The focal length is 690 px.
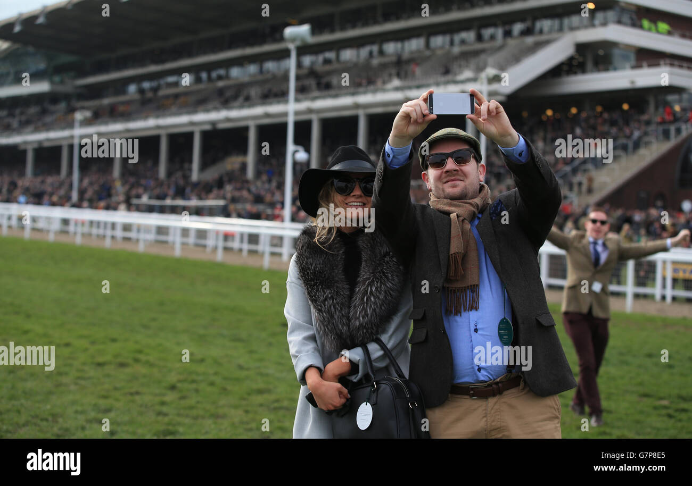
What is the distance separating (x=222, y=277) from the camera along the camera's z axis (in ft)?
46.3

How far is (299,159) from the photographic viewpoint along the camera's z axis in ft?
67.1

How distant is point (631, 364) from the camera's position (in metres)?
8.15

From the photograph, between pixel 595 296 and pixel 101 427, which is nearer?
pixel 101 427

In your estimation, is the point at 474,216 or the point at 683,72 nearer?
the point at 474,216

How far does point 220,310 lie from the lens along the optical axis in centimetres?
1060

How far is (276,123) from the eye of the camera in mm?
38469

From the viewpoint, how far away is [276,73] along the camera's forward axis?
146ft

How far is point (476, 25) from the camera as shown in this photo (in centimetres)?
3516

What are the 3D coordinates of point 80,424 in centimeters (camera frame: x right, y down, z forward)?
(-201, 137, 518)

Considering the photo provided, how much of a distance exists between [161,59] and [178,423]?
52.1 metres

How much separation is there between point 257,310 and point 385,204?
827cm

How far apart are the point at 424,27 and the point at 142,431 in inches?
1380

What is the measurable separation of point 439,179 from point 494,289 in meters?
0.52

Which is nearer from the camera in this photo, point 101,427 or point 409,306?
point 409,306

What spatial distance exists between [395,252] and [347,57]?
3951 cm

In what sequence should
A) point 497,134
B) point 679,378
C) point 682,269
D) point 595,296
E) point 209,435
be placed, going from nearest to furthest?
1. point 497,134
2. point 209,435
3. point 595,296
4. point 679,378
5. point 682,269

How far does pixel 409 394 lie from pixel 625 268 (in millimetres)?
11421

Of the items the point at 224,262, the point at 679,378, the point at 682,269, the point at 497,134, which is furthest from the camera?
the point at 224,262

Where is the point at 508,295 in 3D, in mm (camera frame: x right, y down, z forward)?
(652, 210, 2746)

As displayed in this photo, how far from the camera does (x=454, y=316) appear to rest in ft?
9.11

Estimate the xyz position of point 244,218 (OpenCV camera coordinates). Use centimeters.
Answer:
(-363, -88, 2442)

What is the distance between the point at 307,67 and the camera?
42719 mm
